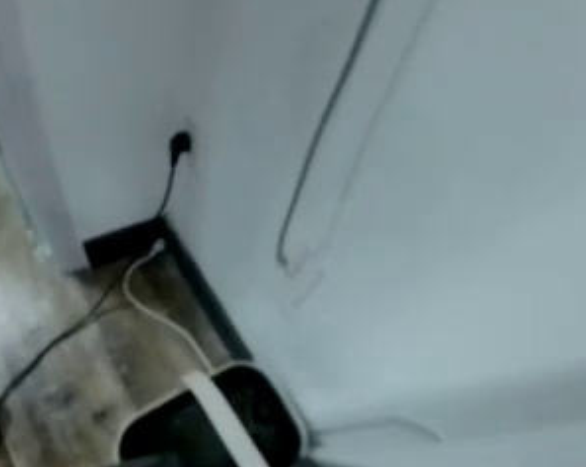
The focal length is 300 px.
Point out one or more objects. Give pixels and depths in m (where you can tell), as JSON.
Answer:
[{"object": "wall socket", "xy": [178, 142], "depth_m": 0.471}, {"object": "cable", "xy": [60, 339]}]

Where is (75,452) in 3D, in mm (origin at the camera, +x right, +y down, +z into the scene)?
(-394, 385, 350)

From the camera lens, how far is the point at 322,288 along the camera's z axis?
1.159 feet

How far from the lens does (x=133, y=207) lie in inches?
23.23

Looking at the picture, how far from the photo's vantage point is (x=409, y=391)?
28.1 cm

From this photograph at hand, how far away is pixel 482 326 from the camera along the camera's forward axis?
0.214m

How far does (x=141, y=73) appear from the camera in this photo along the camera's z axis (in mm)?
407

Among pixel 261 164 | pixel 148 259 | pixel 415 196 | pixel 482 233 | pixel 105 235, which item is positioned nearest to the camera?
pixel 482 233

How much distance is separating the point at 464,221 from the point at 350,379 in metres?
0.242

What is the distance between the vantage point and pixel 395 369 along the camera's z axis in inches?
11.47

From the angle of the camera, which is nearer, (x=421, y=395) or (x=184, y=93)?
(x=421, y=395)

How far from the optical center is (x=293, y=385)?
0.471m

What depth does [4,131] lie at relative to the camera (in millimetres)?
320

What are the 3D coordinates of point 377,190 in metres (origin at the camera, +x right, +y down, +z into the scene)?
(0.072, -0.038, 0.265)

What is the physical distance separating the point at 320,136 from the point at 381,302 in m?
0.168

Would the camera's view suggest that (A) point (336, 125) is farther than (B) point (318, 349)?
No

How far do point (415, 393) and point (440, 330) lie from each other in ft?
0.276

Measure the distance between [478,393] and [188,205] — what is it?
0.552 metres
